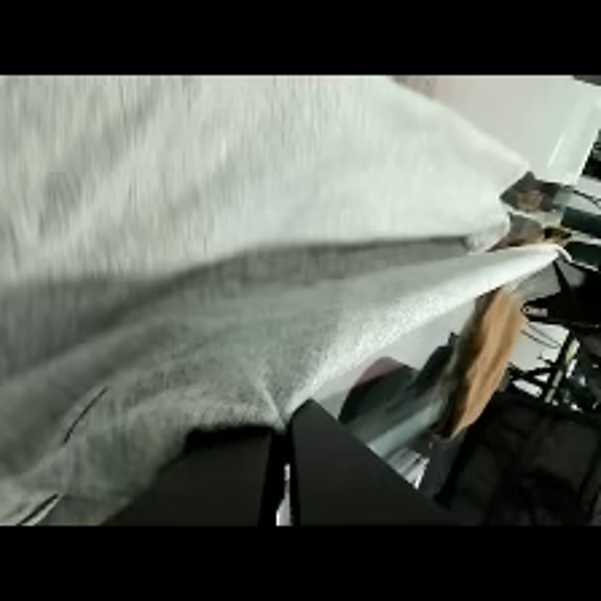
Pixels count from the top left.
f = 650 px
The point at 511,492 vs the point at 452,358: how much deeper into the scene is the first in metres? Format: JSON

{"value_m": 0.72}

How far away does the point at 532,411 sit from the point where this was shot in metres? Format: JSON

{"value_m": 1.59}

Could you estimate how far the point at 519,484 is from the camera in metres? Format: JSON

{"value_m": 1.58}

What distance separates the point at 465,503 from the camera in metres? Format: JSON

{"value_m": 1.68}

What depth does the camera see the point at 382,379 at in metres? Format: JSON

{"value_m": 0.69}

